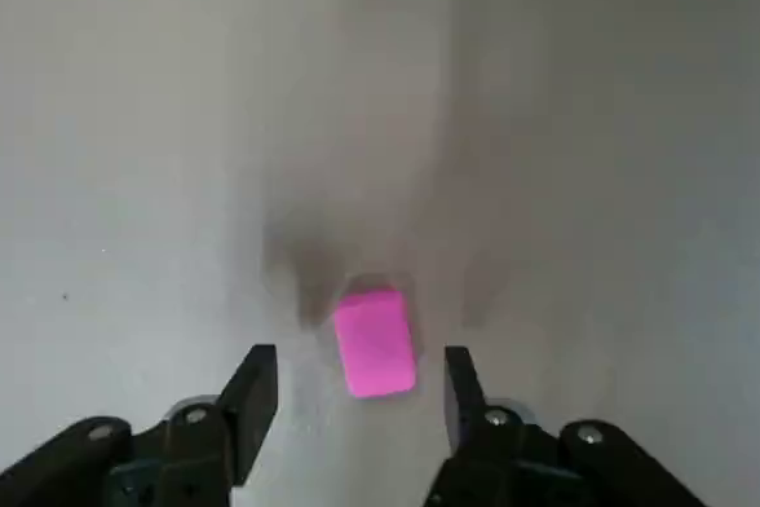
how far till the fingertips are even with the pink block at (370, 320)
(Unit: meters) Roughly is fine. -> 0.01
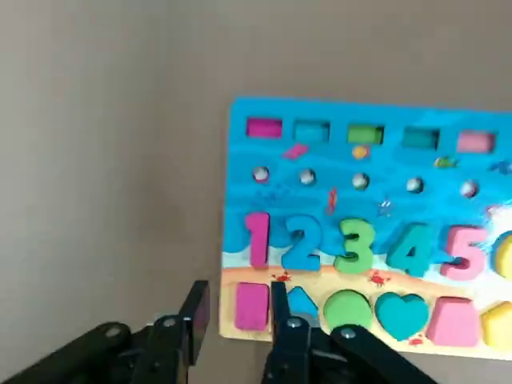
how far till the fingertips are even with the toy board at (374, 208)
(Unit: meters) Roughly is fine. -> 0.06
